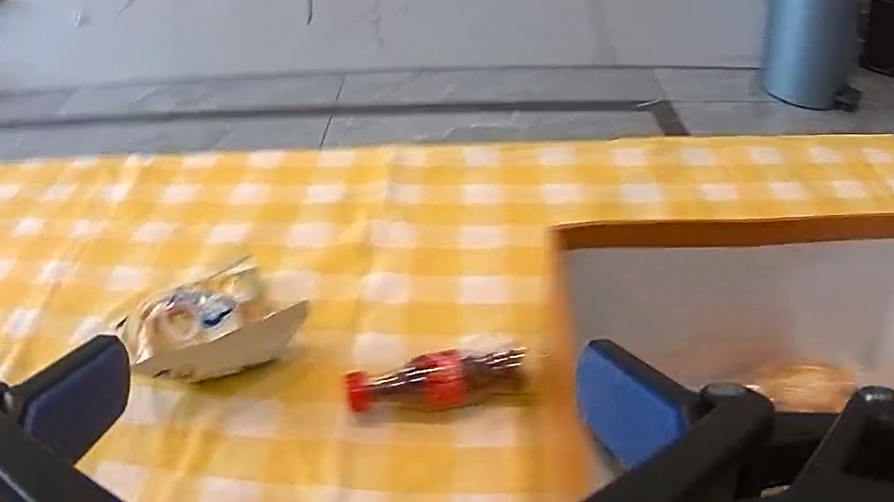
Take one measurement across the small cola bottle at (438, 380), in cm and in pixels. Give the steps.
Actual span: about 9.2 cm
Edges: (346, 394), (524, 368)
Span in pixels = sqrt((524 - 346)^2 + (394 - 368)^2) = 180 px
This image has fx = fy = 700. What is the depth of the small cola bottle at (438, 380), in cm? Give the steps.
Depth = focal length * actual span / span in pixels = 700 * 9.2 / 180 = 35.8 cm
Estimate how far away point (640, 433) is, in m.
0.105
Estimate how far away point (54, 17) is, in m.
1.760
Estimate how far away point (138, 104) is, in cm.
170.9
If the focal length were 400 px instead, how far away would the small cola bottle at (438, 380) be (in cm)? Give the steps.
Depth = focal length * actual span / span in pixels = 400 * 9.2 / 180 = 20.4 cm
